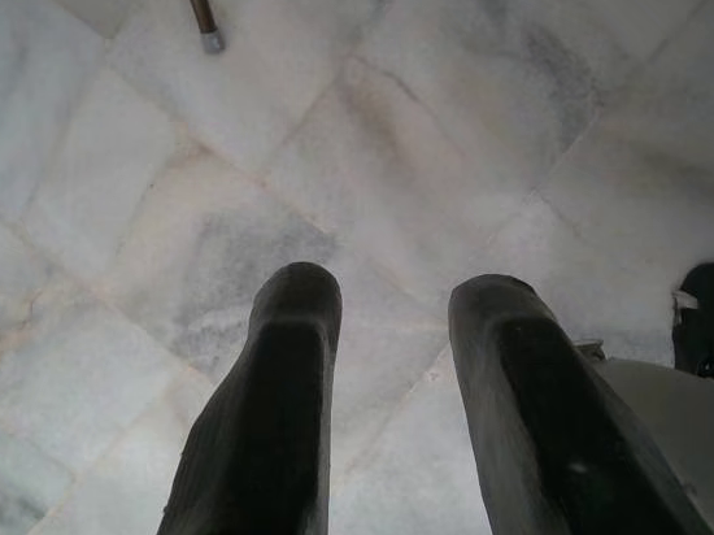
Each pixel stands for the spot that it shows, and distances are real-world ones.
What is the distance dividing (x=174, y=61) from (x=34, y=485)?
0.589m

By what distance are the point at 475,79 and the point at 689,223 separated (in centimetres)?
29.1

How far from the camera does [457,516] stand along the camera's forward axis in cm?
63.2

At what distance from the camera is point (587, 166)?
0.599 meters

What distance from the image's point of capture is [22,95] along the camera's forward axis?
692 mm

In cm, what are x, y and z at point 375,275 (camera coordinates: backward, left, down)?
(-63.4, -2.2, 1.0)

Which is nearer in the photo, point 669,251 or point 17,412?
point 669,251

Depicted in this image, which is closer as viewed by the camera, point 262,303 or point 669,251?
point 262,303

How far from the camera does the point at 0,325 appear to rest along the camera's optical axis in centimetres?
70.7

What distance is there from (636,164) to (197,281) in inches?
21.16

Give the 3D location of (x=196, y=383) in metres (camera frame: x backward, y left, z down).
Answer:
(-0.670, 0.203, 0.147)

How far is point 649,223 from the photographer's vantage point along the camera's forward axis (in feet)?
1.943

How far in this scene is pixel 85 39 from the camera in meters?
0.677

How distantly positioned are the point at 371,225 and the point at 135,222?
0.303 m

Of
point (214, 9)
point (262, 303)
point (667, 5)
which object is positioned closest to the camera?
point (262, 303)

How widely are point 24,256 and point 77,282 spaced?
0.085 m

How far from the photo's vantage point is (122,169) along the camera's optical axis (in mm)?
674

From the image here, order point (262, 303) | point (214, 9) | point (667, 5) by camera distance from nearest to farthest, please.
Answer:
point (262, 303), point (667, 5), point (214, 9)

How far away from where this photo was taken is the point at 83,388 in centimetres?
69.3

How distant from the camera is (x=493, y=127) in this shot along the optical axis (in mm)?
611

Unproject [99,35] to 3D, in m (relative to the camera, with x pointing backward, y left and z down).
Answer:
(-0.674, 0.330, -0.297)

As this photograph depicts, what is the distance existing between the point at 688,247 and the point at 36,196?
2.635 ft

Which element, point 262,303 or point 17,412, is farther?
point 17,412
